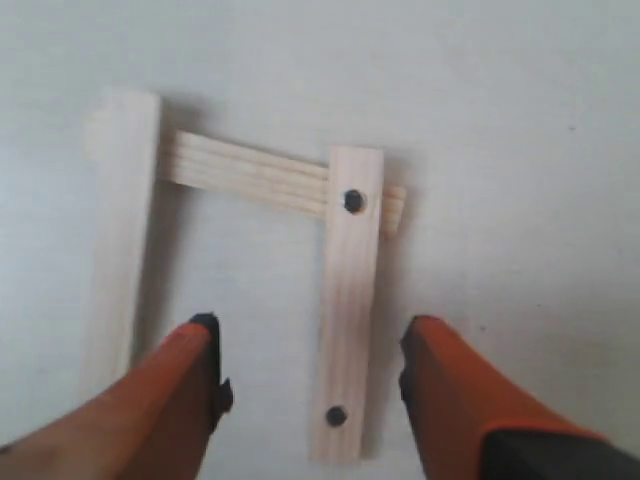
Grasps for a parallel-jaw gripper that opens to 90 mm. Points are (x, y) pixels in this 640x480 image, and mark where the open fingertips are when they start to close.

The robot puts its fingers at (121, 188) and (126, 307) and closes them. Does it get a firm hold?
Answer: No

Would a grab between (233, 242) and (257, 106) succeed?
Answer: Yes

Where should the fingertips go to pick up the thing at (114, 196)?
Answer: [[65, 247], [180, 267]]

